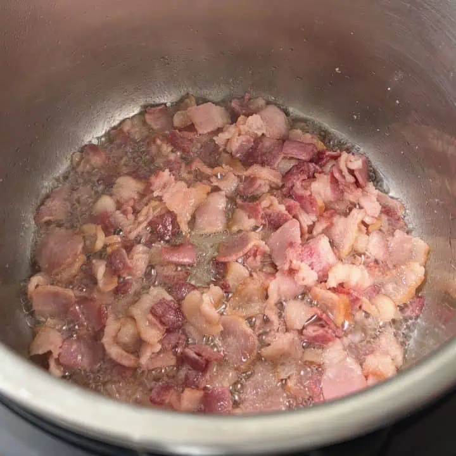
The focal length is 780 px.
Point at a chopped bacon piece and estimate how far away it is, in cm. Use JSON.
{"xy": [178, 196], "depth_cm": 40.5}
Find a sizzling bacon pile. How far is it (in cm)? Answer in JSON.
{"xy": [221, 263], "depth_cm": 39.3}
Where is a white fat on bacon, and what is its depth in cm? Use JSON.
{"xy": [204, 310], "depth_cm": 36.7}
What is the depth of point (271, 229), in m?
0.40
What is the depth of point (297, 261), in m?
0.38
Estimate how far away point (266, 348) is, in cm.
36.2
